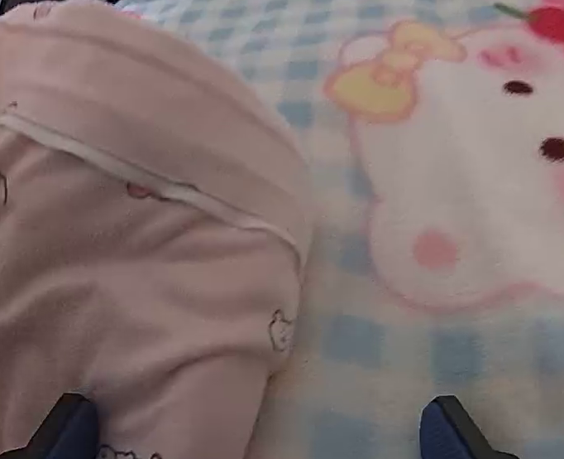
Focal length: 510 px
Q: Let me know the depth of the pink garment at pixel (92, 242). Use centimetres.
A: 10.6 cm
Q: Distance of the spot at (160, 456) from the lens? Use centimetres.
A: 9.7 cm
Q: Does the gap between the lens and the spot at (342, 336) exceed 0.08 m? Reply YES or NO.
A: YES
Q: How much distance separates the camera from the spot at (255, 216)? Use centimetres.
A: 11.8 cm
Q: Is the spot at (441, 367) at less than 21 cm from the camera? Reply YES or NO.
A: YES
